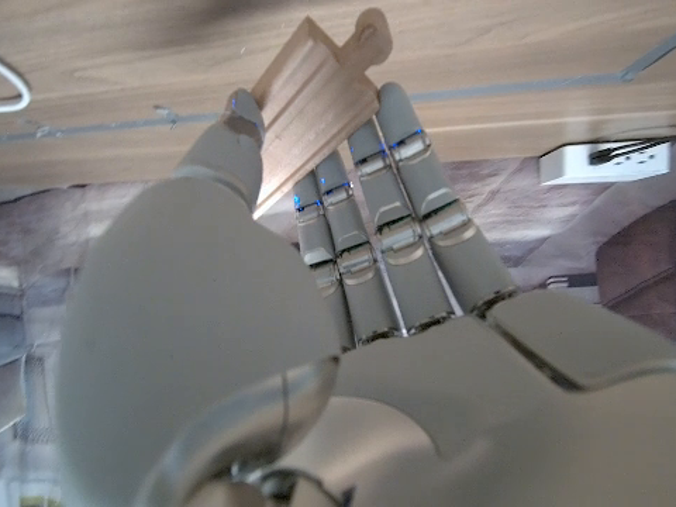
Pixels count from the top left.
Input: how far between the spot at [92, 147] and the winder at [318, 86]
Reply in plain English.
Output: The spot at [92, 147] and the winder at [318, 86] sit about 18.7 inches from each other.
Input: Could you estimate how far the winder at [318, 86] is from the camera? Reply in plain English.
Output: The distance from the camera to the winder at [318, 86] is 4.7 inches.
Input: Estimate depth: the spot at [590, 131]. Reply in plain English.
Output: The spot at [590, 131] sits 17.7 inches from the camera.
Input: Compared with the spot at [92, 147], is the spot at [133, 186] farther from the camera?
Output: yes
